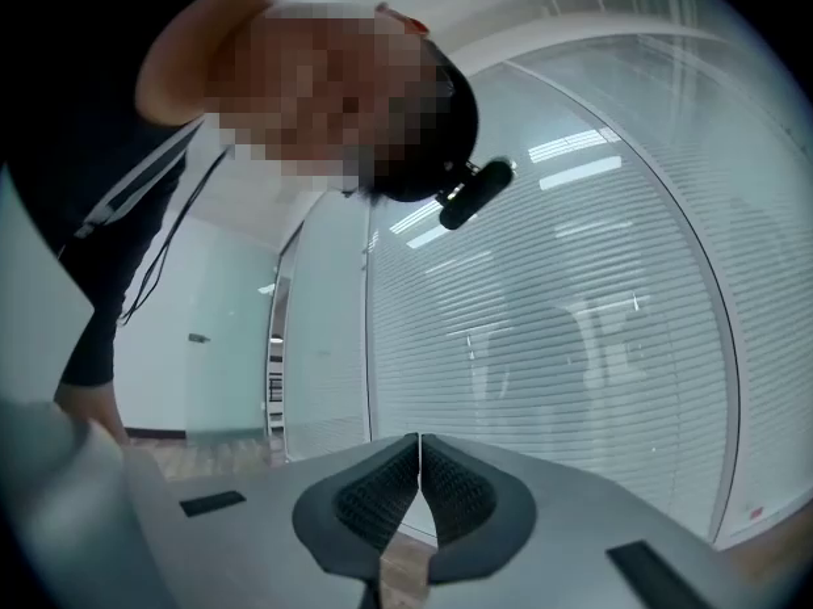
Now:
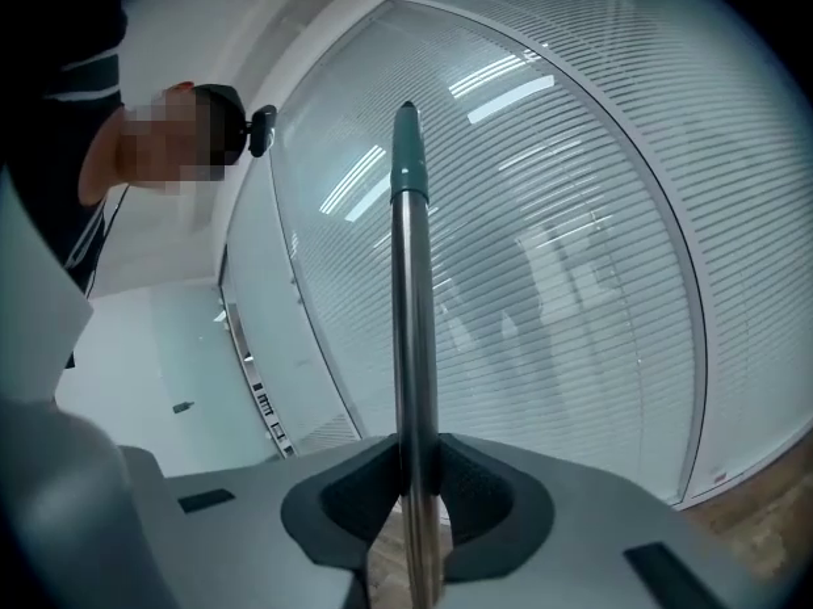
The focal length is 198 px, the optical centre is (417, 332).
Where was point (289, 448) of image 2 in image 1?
[280, 428]
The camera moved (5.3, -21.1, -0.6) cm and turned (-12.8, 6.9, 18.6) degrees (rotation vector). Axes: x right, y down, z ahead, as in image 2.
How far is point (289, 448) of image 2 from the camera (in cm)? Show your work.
Match in image 1: (280, 428)
Lens distortion: too large to triangulate
Depth ≈ 192.0 cm
